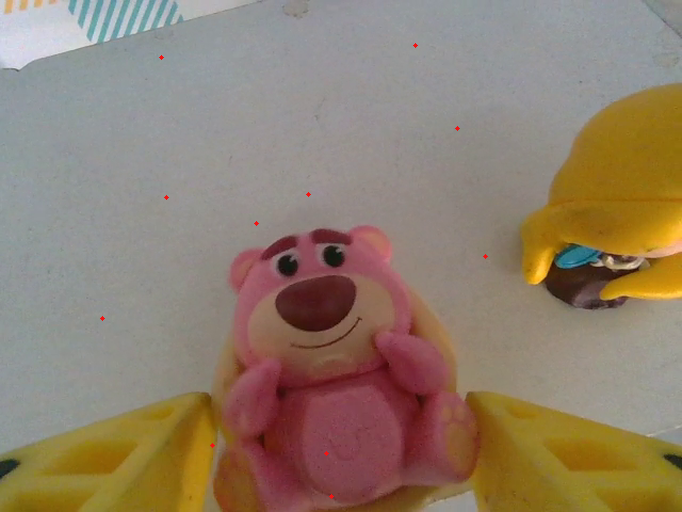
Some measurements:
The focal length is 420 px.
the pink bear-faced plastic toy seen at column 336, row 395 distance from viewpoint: 7.2 centimetres
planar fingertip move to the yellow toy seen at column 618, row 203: right: 5.0 centimetres; up: 4.8 centimetres
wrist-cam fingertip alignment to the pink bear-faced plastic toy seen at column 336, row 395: left: 0.1 centimetres; up: 1.9 centimetres
